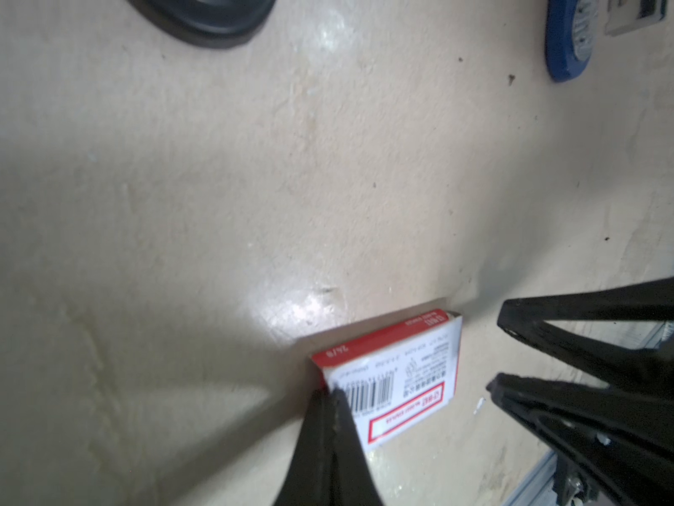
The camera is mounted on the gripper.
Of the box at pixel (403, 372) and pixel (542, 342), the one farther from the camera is pixel (542, 342).
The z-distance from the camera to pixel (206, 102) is 0.07 metres.
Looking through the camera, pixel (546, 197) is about 0.17 metres away.
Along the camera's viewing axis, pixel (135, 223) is 0.06 metres out.
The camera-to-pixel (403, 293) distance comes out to 0.12 metres.
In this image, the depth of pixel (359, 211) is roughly 0.10 metres.
